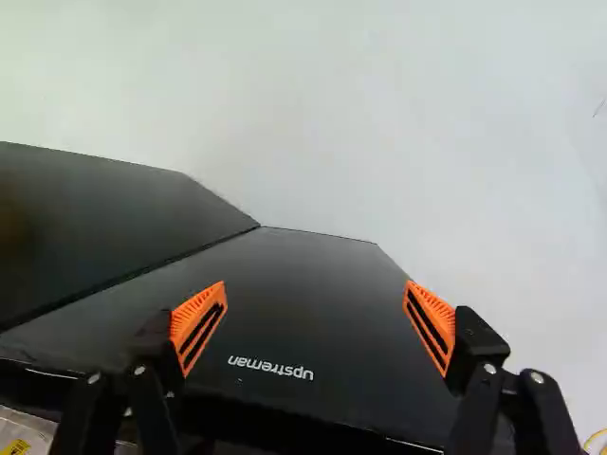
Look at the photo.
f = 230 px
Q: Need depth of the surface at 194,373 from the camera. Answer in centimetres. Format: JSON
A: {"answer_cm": 16.0}
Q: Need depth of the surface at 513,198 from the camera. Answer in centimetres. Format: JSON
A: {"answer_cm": 83.4}
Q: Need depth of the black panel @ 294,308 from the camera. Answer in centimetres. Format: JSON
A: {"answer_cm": 27.5}
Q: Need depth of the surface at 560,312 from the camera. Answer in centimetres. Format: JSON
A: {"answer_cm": 87.6}
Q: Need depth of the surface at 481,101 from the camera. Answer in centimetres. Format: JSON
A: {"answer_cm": 79.9}
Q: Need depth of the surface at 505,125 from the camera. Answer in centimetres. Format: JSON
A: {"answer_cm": 80.3}
